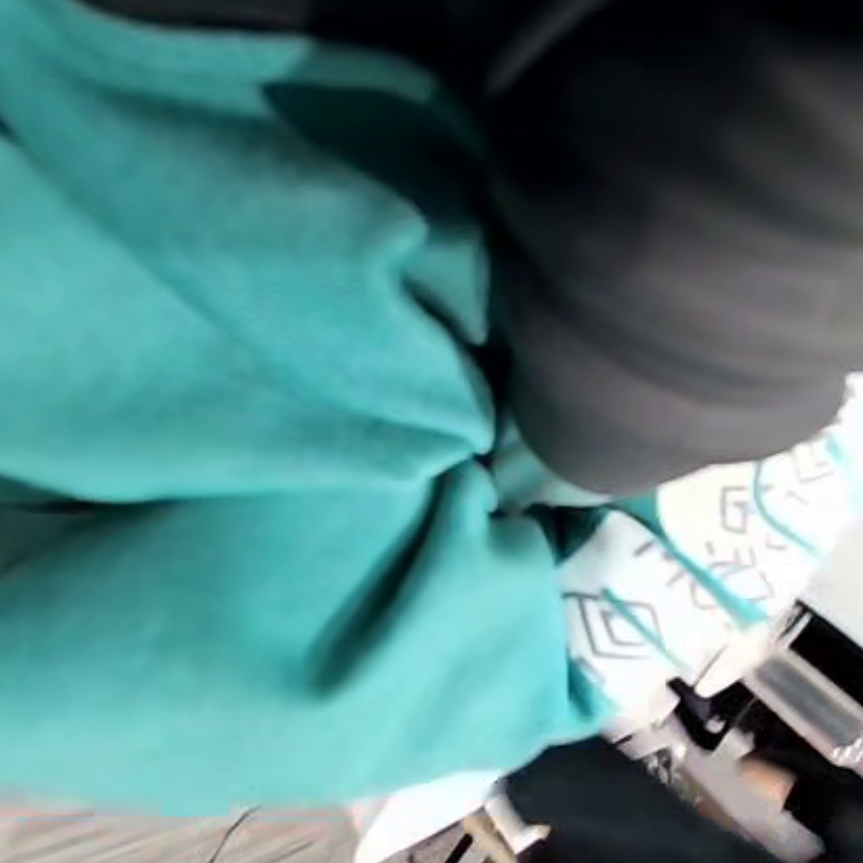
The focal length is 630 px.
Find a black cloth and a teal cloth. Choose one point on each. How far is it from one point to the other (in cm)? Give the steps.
Black cloth: pixel (763, 97), depth: about 6.2 cm
Teal cloth: pixel (162, 328), depth: about 7.5 cm
Gap across the image: about 6.8 cm
Depth gap = 7.5 - 6.2 = 1.3 cm
Total distance = sqrt(gap across the image^2 + depth gap^2) = sqrt(6.8^2 + 1.3^2) = 6.9 cm
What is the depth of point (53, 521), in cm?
8.2
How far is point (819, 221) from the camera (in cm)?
6.9
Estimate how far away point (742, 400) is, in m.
0.085
